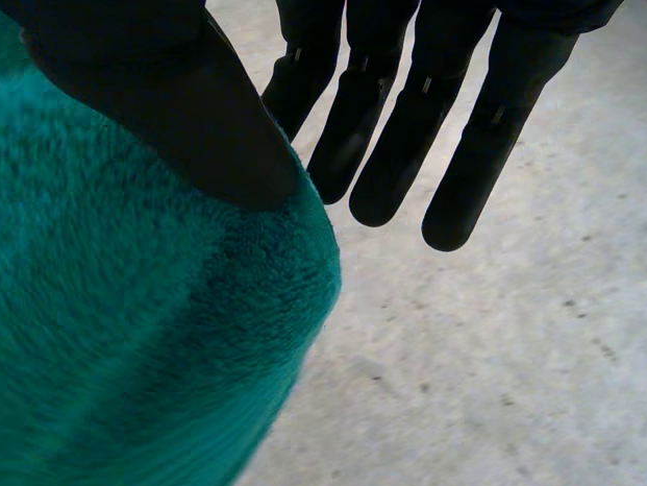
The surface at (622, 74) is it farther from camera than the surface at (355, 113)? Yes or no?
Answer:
Yes.
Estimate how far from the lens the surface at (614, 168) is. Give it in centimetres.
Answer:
75.1cm.
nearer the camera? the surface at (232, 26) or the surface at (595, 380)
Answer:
The surface at (595, 380).
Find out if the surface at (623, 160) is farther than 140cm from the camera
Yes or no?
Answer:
No.
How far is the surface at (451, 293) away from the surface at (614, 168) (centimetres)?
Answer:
43.3cm.
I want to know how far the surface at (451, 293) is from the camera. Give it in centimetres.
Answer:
60.4cm.
